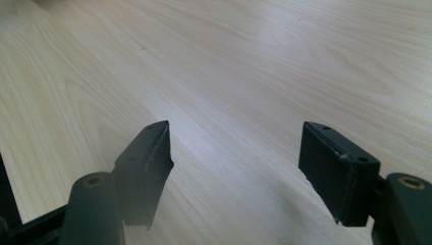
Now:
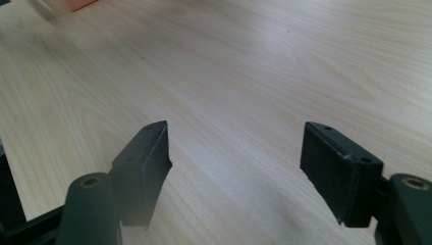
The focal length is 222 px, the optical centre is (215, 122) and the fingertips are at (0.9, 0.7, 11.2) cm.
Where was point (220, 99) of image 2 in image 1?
[227, 92]
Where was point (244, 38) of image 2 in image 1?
[251, 27]
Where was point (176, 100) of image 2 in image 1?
[180, 93]
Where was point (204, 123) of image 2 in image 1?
[209, 117]
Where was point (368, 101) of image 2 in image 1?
[386, 95]
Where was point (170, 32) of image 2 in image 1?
[173, 20]
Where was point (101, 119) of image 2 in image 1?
[100, 113]
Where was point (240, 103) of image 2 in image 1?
[249, 97]
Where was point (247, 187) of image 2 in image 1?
[256, 187]
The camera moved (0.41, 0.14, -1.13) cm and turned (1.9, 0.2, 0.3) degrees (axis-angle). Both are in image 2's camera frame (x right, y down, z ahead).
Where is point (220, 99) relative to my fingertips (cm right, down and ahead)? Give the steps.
In image 1: (227, 92)
Lens distortion: small
With the camera's turn undone = (227, 92) rotated by (-1.9, -0.2, -0.3) degrees = (226, 99)
Shift in x = 226 - 220 = 6 px, too small to triangulate
Depth by eye ~ 19.1 cm
Right of the camera = (x - centre x) * depth / focal length = (220 - 215) * 19.1 / 222 = 0.4 cm
Down from the camera = (y - centre y) * depth / focal length = (99 - 122) * 19.1 / 222 = -2.0 cm
Offset = (right, down, depth) - fingertips = (0.4, -2.0, 19.1) - (0.9, 0.7, 11.2) = (-0.5, -2.7, 7.9) cm
Between the fingers? no
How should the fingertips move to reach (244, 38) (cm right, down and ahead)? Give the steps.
In image 1: (251, 27)
Lens distortion: small
With the camera's turn undone = (251, 27) rotated by (-1.9, -0.2, -0.3) degrees = (249, 35)
Shift in x = 249 - 244 = 5 px, too small to triangulate
Depth by eye ~ 23.9 cm
Right of the camera = (x - centre x) * depth / focal length = (244 - 215) * 23.9 / 222 = 3.1 cm
Down from the camera = (y - centre y) * depth / focal length = (38 - 122) * 23.9 / 222 = -9.0 cm
Offset = (right, down, depth) - fingertips = (3.1, -9.0, 23.9) - (0.9, 0.7, 11.2) = (2.2, -9.7, 12.7) cm
Between the fingers? no
